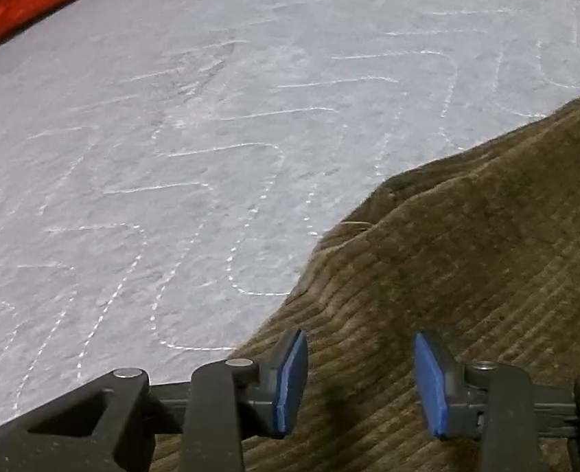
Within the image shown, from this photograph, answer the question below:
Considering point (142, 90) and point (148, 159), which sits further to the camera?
point (142, 90)

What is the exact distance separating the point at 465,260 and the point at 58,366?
24.4 centimetres

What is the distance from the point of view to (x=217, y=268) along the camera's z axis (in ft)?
1.006

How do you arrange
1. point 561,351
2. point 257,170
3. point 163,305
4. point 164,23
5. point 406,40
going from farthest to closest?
point 164,23 > point 406,40 > point 257,170 > point 163,305 > point 561,351

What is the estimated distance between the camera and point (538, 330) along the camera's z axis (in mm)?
196

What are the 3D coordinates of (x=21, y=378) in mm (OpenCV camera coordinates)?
(-176, 91, 290)

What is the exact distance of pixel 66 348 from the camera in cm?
29.6

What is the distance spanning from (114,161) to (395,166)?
22.7 centimetres

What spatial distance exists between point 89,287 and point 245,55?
25.7 cm

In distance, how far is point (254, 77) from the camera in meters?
0.429

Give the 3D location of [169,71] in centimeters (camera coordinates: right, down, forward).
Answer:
(-12.0, -15.7, 47.2)

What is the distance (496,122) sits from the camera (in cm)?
32.8

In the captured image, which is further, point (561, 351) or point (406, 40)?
point (406, 40)

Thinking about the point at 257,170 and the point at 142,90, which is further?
the point at 142,90

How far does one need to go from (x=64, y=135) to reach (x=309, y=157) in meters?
0.255

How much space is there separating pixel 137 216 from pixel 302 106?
0.149 meters

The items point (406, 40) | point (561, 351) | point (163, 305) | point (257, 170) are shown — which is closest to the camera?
point (561, 351)

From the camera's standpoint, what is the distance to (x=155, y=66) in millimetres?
489

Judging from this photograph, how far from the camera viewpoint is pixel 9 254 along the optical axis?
0.366 metres

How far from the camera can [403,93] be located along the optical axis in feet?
1.213

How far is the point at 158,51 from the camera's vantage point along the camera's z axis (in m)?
0.510

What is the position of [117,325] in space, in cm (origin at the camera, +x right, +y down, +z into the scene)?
(-10.7, 5.4, 29.8)

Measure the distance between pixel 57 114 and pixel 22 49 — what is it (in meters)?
0.272
